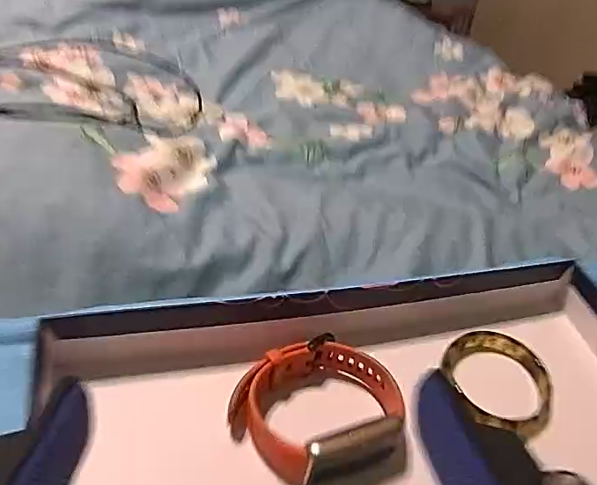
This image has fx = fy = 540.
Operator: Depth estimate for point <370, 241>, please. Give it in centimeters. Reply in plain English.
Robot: In this image, the depth of point <370, 241> is roughly 47.8 centimeters.
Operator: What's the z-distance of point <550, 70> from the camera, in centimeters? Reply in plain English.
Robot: From where the picture was taken, point <550, 70> is about 203.5 centimeters away.
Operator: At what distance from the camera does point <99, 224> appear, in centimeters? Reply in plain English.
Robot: The z-distance from the camera to point <99, 224> is 40.2 centimeters.
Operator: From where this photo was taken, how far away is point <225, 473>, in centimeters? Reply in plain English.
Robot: Relative to the camera, point <225, 473> sits at a depth of 19.6 centimeters.
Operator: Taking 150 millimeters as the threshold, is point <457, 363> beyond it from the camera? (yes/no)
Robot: yes
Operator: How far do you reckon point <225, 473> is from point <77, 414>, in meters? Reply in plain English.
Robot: The distance separating point <225, 473> and point <77, 414> is roughly 0.114 meters.
